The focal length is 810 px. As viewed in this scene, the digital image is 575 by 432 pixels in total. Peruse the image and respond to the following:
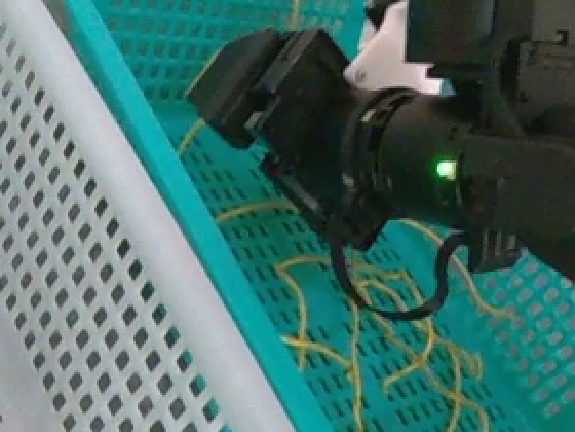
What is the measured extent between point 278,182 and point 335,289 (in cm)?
9.8

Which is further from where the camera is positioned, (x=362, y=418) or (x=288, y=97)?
(x=362, y=418)

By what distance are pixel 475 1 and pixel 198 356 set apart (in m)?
0.162

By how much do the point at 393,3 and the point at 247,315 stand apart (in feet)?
0.684

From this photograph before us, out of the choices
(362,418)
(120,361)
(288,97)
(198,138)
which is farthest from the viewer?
(198,138)

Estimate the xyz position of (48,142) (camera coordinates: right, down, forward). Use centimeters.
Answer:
(-9.6, -2.9, 34.1)

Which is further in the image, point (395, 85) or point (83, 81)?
point (395, 85)

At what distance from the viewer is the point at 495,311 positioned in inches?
18.92

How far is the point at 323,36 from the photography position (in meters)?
0.390

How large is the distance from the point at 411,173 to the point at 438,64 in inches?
1.74

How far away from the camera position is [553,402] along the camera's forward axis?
0.454 m

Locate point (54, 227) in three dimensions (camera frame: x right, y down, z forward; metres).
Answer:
(-0.094, 0.005, 0.336)

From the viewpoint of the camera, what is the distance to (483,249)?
297 millimetres

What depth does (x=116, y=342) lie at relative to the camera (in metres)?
0.308

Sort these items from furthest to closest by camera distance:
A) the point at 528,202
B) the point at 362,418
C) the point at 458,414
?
the point at 458,414
the point at 362,418
the point at 528,202

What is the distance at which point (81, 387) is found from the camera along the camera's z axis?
320 millimetres

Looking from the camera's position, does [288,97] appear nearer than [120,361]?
No

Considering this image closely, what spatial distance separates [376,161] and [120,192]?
110 mm

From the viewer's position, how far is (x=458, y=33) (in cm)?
30.5

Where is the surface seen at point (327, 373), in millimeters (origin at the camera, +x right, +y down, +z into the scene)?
(22, 83, 424)

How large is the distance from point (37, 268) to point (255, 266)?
14.4 centimetres

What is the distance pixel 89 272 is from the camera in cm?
32.1

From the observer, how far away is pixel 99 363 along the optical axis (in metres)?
0.313
